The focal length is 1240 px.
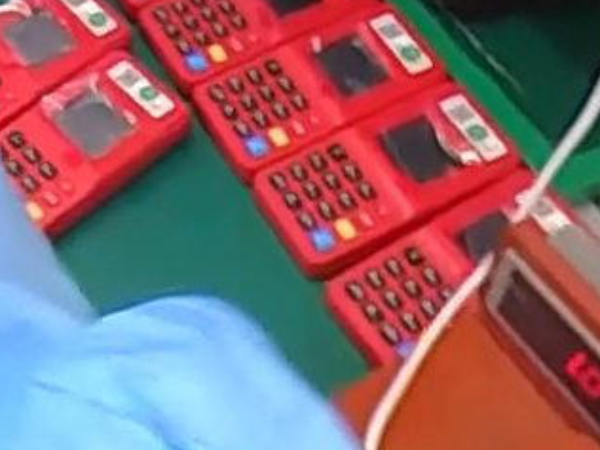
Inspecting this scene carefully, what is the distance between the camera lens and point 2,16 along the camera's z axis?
0.644m

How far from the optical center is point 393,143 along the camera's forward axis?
626mm

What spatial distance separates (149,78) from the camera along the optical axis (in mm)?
631

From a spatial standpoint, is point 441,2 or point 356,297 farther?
point 441,2

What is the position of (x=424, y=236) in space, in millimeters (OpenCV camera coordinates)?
(57, 5, 589)

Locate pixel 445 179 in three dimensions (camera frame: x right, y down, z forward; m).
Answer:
(0.068, -0.022, 0.609)

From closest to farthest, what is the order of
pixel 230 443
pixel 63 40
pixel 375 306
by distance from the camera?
pixel 230 443, pixel 375 306, pixel 63 40

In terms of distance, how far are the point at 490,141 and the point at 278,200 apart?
0.357 feet

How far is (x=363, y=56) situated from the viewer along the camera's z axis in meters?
0.652

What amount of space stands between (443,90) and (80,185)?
0.187 metres

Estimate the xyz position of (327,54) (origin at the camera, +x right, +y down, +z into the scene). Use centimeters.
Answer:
(1.4, -8.9, 64.8)

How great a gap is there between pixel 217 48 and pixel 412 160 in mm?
118

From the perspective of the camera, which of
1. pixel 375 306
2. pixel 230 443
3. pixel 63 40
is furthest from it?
pixel 63 40

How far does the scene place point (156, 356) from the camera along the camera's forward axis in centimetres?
28.6

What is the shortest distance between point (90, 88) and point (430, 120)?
0.171 m

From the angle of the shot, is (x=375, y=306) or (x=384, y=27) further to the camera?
(x=384, y=27)

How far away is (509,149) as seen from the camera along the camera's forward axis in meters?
0.628

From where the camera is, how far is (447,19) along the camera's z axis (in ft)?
2.168

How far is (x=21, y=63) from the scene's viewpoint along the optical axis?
0.626 meters

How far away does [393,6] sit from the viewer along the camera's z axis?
666 mm

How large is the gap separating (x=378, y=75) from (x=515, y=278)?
0.664 ft

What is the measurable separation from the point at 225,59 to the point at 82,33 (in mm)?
76
